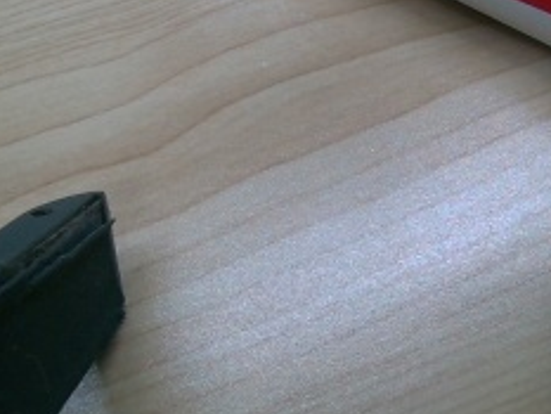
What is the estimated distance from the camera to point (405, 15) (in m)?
0.124

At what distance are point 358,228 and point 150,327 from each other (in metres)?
0.044

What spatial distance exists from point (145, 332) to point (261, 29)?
7.5 cm

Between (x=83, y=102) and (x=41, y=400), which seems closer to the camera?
(x=41, y=400)

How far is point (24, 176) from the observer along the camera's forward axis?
0.115 meters

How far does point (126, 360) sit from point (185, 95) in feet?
0.192

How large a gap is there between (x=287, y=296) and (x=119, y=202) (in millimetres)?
41

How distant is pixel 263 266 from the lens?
10.2 centimetres

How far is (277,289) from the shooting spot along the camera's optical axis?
100 mm

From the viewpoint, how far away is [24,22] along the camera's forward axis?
132 mm

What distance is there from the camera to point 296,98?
0.117m

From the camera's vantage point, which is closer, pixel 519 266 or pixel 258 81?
pixel 519 266

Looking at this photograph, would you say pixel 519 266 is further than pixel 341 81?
No

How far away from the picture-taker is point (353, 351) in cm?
9.4

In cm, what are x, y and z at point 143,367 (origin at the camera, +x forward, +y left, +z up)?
(9.7, 2.4, -3.0)

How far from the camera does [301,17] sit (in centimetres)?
12.7

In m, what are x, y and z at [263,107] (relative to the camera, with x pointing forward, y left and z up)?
(0.117, 0.002, 0.022)

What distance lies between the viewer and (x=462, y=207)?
103 mm

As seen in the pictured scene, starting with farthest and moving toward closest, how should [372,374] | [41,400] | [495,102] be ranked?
[495,102], [372,374], [41,400]

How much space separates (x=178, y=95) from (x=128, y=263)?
0.131 ft

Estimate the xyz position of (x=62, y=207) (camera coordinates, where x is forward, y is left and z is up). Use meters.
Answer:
(0.077, 0.030, 0.000)

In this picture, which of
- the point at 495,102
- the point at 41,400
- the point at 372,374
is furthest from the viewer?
the point at 495,102

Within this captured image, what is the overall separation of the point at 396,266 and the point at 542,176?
0.126 feet
